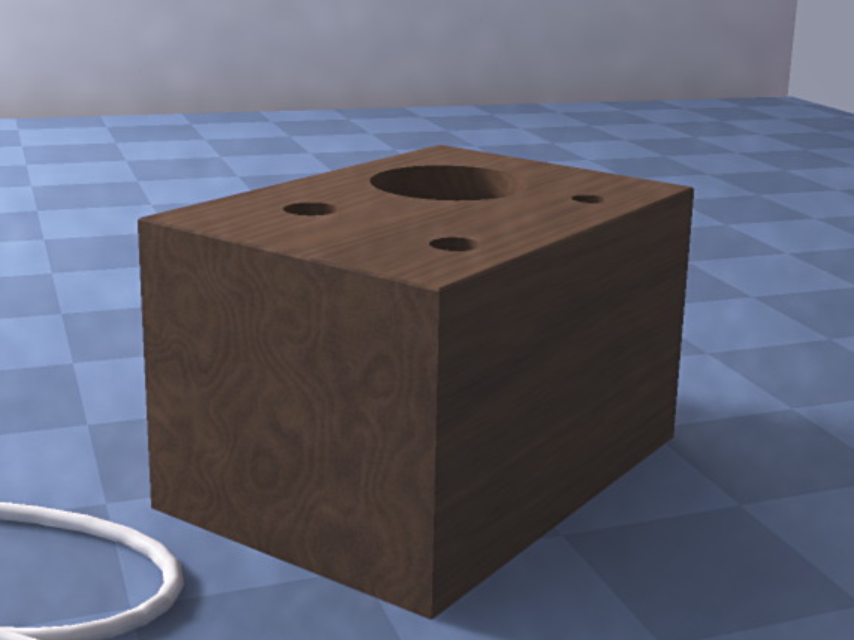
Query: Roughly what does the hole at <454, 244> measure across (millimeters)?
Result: 10
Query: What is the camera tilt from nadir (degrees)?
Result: 71
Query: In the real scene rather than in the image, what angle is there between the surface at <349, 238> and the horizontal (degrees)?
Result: 0
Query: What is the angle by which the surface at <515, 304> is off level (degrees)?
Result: 90
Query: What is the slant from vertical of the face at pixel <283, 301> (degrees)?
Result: 0
